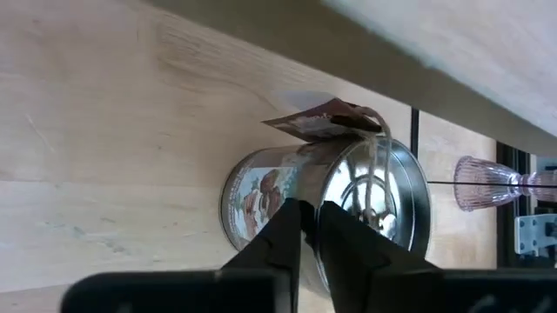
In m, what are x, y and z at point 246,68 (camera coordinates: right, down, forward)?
(-0.022, -0.060, 0.186)

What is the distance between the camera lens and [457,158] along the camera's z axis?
338 millimetres

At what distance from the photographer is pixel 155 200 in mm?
153

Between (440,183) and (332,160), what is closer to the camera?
(332,160)

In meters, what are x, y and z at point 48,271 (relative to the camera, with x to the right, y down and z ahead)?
(-0.106, 0.051, 0.128)

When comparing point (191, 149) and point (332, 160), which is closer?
point (332, 160)

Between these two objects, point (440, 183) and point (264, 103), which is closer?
point (264, 103)

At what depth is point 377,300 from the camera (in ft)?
0.178

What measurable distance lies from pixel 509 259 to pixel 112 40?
0.524 metres

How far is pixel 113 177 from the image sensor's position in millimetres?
143

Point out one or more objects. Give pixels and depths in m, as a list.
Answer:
- holder (260, 196): 0.141 m

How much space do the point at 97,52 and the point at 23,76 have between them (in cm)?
3.2

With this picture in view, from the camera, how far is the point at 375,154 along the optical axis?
0.125m

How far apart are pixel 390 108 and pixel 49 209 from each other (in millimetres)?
263

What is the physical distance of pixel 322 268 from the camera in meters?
0.098

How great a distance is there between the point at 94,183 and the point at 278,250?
0.117 m

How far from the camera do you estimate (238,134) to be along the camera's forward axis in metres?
0.181

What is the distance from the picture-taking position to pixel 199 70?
168 mm
